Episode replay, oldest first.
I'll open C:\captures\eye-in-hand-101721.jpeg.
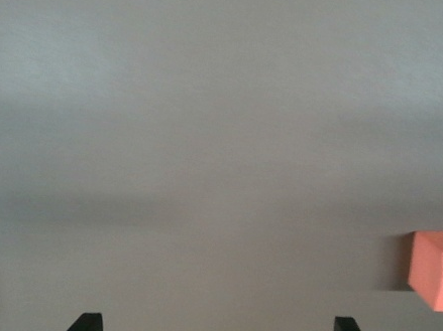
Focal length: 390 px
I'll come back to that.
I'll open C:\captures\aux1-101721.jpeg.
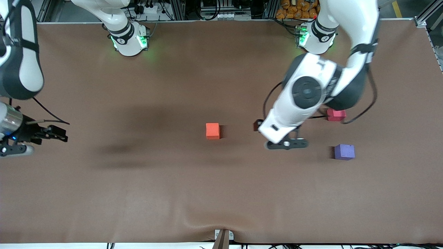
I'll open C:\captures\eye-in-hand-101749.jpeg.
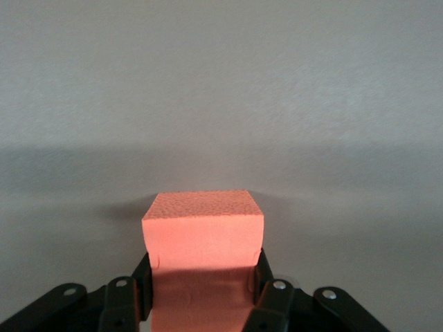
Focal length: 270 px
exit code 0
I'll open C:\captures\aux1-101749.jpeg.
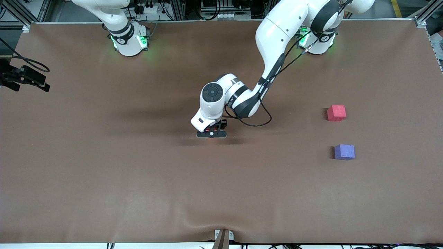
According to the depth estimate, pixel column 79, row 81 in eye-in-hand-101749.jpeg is 165 mm from the camera.
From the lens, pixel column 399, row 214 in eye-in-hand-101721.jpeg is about 400 mm away.
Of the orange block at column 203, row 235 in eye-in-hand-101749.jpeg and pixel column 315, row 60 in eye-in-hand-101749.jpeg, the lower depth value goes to the orange block at column 203, row 235 in eye-in-hand-101749.jpeg.
